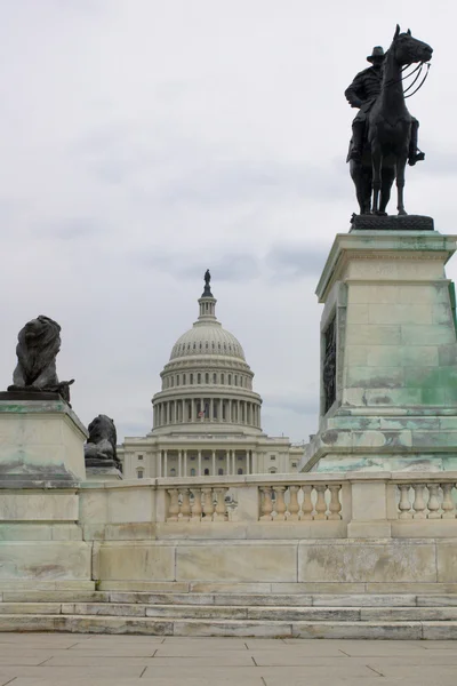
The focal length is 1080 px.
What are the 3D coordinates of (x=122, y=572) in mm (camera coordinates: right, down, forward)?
(-1560, 3382, 16016)

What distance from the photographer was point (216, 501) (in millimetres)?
16172

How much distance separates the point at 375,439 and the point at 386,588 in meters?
3.88

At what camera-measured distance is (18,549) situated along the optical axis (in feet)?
54.4

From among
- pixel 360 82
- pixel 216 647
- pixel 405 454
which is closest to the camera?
pixel 216 647

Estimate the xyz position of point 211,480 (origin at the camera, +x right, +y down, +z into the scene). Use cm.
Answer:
(-25, 205, 1614)

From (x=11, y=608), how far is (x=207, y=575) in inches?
108

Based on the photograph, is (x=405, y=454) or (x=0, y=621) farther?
(x=405, y=454)

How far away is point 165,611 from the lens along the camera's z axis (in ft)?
46.3

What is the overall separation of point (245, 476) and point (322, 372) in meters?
6.49

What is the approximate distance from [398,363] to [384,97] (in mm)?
5060

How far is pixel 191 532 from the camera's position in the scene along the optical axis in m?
16.0

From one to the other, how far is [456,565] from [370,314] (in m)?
6.00

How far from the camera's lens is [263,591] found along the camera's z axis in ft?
49.1

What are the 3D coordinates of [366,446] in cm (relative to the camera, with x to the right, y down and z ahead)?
(230, 173, 1811)

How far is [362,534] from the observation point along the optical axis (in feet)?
49.5

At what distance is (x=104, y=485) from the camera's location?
55.9 ft

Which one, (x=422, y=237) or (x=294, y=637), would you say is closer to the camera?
(x=294, y=637)

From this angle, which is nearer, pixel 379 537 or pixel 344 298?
pixel 379 537

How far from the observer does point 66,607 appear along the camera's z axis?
1473cm

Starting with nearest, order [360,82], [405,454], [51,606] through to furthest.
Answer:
[51,606], [405,454], [360,82]

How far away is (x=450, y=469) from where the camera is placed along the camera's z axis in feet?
59.1

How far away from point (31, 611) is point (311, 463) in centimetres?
663
